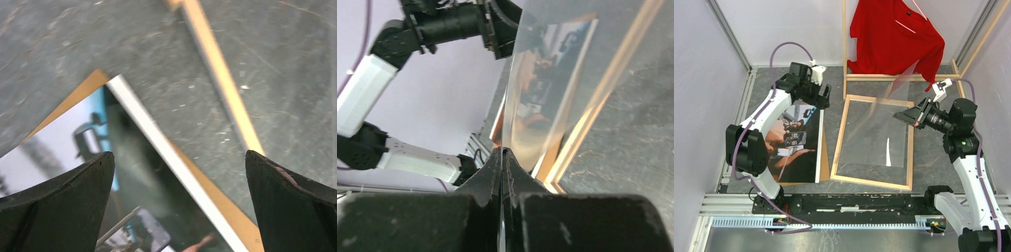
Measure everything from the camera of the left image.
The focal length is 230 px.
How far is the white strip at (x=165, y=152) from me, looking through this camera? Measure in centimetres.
29.1 cm.

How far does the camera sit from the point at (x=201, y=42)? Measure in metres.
0.279 m.

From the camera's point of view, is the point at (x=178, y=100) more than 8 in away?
Yes.

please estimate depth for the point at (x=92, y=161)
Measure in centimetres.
12.2 cm.

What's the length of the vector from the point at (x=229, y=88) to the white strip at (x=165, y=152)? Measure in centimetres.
11.6 cm.

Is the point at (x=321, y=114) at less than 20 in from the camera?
Yes.

